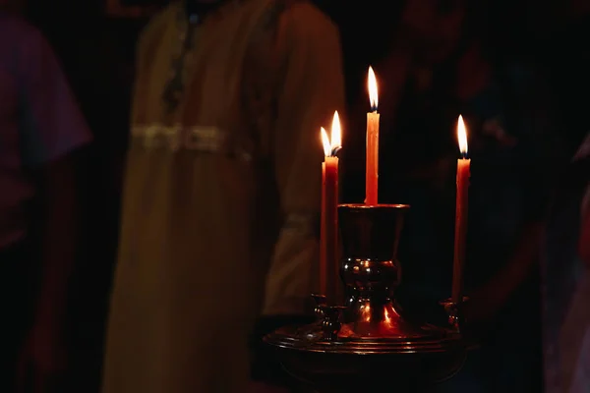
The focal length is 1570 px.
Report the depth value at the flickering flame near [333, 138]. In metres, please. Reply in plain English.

Estimated at 1.27 m.

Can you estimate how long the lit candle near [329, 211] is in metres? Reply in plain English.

I'd guess 0.14 m.

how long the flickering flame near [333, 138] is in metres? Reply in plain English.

I'd guess 0.04 m.

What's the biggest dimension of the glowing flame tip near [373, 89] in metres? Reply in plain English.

close to 0.04 m

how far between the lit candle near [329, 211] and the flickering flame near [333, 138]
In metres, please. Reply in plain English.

It comes to 0.09 m.

